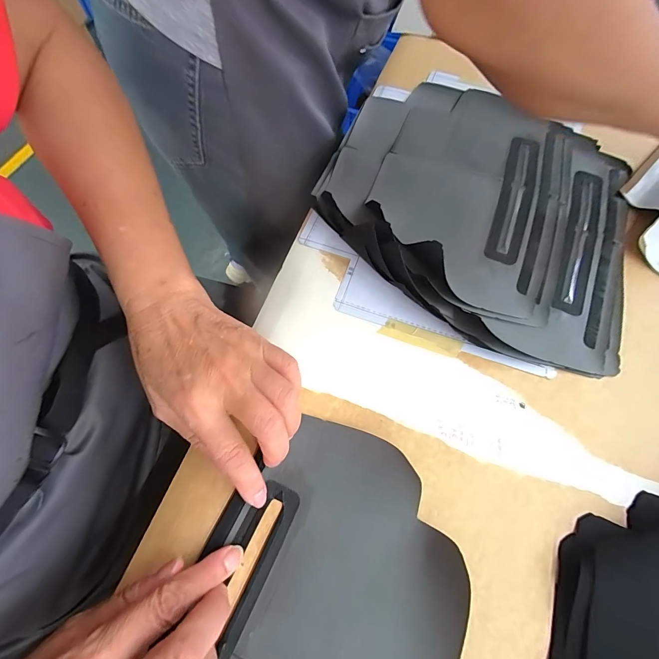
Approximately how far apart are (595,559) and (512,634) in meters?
0.071

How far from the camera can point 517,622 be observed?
22.1 centimetres

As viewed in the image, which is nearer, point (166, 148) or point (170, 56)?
point (170, 56)

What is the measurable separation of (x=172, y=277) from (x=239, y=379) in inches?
3.59

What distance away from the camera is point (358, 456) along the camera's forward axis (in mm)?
255

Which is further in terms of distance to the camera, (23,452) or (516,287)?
(516,287)

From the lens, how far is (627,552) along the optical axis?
0.743 feet

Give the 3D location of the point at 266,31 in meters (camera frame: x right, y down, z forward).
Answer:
(-0.052, -0.248, 0.297)

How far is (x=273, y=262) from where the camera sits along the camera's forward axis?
0.562 metres

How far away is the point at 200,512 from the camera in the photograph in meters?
0.244

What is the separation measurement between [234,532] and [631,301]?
0.381 m

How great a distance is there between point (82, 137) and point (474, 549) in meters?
0.380

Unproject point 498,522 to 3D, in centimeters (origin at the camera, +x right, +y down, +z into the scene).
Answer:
(11.6, 13.3, 24.5)

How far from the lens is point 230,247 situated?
0.578m

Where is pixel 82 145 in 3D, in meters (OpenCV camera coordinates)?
(-0.166, -0.124, 0.240)

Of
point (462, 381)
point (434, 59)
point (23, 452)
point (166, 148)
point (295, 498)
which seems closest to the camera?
point (23, 452)

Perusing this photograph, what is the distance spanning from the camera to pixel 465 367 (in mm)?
293

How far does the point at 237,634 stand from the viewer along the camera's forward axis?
215 millimetres

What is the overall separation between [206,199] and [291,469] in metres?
0.356

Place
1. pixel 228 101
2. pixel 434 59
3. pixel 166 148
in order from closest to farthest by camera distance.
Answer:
pixel 228 101, pixel 166 148, pixel 434 59

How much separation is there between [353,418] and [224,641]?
15.4 cm

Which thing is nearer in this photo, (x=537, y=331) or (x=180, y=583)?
(x=180, y=583)

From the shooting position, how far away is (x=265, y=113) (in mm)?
348
